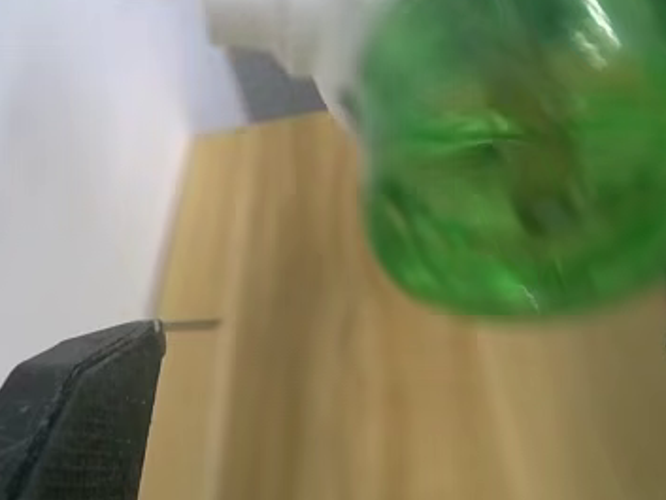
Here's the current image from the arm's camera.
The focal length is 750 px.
<question>Let me know whether the surface at (240, 159) is farther from the camera than 30 centimetres. Reply YES or NO.</question>
<answer>YES</answer>
<question>Tell me how far into the scene the surface at (342, 304) sits, measured from the camera. Tell me briefly.</question>
<answer>43.0 centimetres from the camera.</answer>
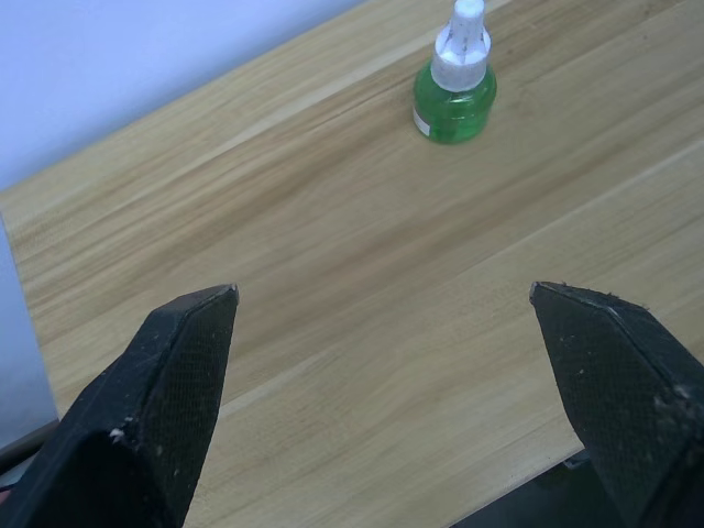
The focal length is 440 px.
<question>Let me know whether the surface at (525, 439) is farther from the camera than 10 centimetres. Reply YES or NO.</question>
<answer>YES</answer>
<question>Tell me how far into the scene the surface at (64, 163) sits, measured from the camera. Tell me briefly.</question>
<answer>27.8 centimetres from the camera.</answer>
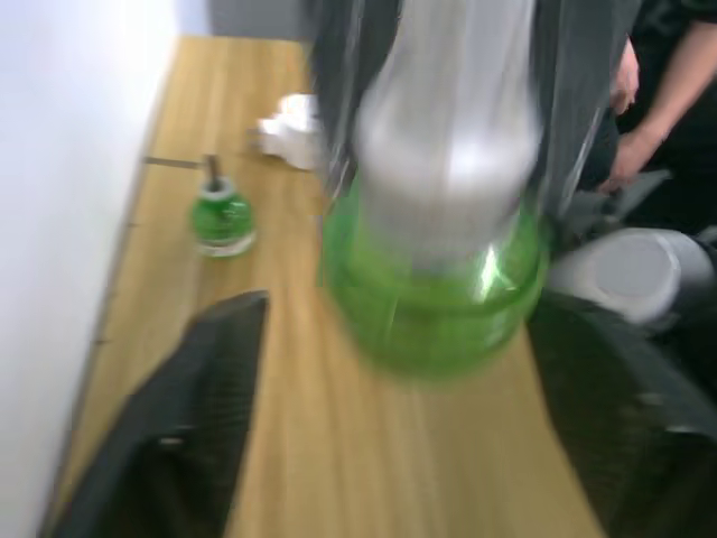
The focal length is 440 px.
<question>Let me know whether the surface at (268, 89) is farther from the camera than 90 centimetres. Reply YES or NO.</question>
<answer>NO</answer>
<question>Tell me how far into the scene the surface at (259, 64) sits, measured from the camera. Tell me briefly.</question>
<answer>47.8 centimetres from the camera.</answer>
